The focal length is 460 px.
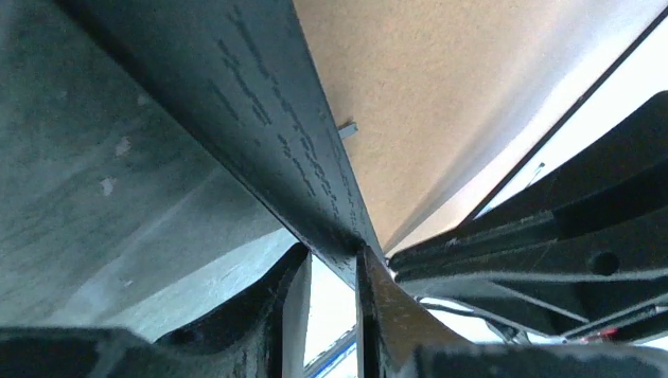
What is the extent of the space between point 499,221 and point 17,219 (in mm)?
152

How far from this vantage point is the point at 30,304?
0.092 m

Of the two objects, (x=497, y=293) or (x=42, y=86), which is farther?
(x=497, y=293)

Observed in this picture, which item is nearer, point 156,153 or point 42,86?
point 42,86

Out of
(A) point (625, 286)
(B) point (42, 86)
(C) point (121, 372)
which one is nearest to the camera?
(C) point (121, 372)

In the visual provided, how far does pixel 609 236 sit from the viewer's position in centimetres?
14.7

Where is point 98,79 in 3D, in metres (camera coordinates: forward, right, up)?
(0.069, -0.035, 0.016)

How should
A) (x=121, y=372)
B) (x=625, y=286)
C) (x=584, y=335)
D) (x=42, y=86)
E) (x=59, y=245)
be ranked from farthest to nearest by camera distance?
(x=584, y=335) → (x=625, y=286) → (x=59, y=245) → (x=42, y=86) → (x=121, y=372)

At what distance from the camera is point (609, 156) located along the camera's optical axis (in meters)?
0.154

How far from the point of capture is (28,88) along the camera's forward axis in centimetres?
6.3

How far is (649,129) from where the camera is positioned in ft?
0.474

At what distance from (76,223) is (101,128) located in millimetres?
22

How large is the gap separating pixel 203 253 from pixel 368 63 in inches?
2.69

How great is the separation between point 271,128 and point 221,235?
62 millimetres

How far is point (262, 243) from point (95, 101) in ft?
0.288

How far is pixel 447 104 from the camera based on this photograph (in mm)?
182

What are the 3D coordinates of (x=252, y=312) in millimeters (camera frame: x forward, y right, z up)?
(87, -15, -24)

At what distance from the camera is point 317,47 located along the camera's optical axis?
0.096 m

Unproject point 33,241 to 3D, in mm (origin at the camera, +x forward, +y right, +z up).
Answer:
(81, -53, -9)

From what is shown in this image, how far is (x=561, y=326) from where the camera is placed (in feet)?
0.637

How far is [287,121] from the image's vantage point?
77mm

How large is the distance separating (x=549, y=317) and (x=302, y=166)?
16.2cm

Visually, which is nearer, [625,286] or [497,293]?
[625,286]
